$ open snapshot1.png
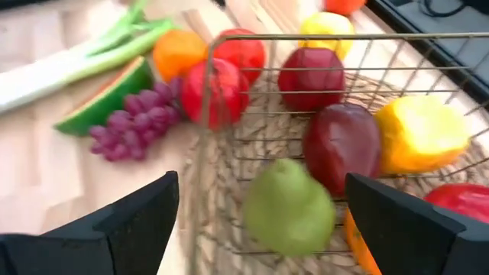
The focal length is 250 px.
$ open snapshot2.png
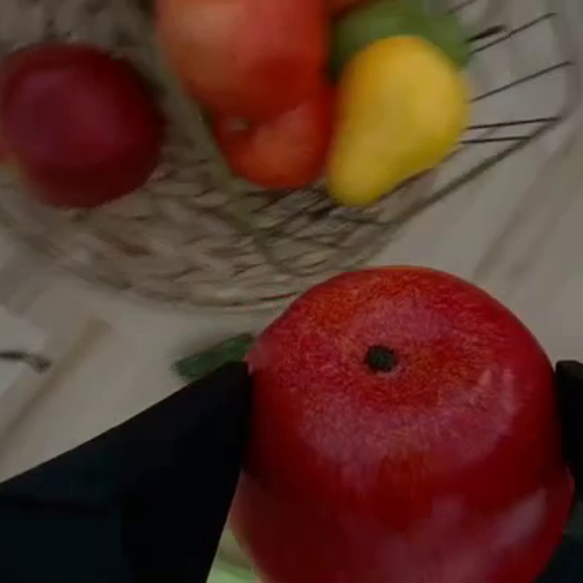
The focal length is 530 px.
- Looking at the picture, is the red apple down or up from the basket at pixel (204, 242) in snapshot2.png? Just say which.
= down
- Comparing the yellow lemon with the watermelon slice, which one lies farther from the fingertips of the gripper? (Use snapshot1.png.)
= watermelon slice
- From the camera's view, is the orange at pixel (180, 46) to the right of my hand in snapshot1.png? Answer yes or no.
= No
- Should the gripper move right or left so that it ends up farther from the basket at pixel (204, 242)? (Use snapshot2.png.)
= right
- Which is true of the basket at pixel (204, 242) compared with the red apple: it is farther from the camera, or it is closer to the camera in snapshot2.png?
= farther
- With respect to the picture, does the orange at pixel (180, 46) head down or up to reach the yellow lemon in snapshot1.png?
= down
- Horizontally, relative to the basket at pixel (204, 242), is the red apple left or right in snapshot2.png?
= right
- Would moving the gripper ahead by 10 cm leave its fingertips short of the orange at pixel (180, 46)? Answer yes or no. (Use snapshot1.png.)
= Yes
